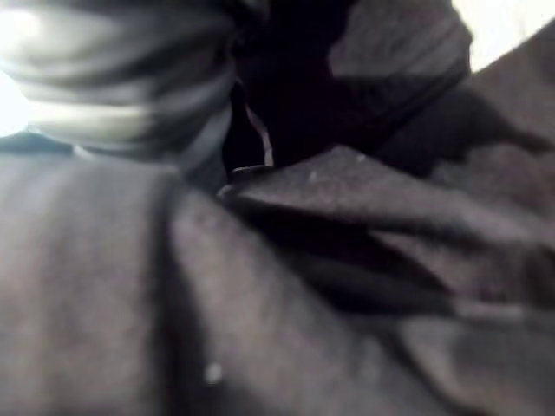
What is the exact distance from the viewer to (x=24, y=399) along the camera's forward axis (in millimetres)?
56

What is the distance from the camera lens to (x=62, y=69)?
7.8 cm

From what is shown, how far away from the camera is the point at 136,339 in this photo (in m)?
0.07

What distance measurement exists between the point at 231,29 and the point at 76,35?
1.42 inches

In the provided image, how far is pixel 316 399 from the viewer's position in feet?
0.20

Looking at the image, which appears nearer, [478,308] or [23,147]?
[478,308]

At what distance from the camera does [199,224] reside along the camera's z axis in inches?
2.60

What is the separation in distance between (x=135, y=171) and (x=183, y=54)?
1.26 inches

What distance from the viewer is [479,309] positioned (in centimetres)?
6.1

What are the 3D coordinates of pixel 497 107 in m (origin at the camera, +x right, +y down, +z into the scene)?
(0.089, -0.043, 0.106)

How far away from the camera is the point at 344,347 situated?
0.213 ft

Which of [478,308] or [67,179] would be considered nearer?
[478,308]

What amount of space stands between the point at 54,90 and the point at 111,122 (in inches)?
0.53

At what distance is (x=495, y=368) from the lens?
6.9cm

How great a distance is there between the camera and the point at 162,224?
6.5 centimetres

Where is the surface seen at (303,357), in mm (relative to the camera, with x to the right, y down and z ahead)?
(9, 33, 66)

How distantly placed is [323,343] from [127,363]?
4.7 cm

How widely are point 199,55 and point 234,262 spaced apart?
0.171 feet

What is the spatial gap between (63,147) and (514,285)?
130 millimetres

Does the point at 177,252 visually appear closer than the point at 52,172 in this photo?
Yes

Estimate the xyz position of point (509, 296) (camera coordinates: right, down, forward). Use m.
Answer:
(0.061, 0.020, 0.069)
